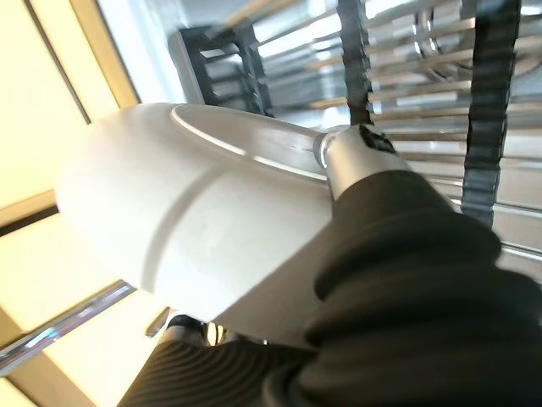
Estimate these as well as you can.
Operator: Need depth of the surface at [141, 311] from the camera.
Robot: Around 34.9 centimeters.
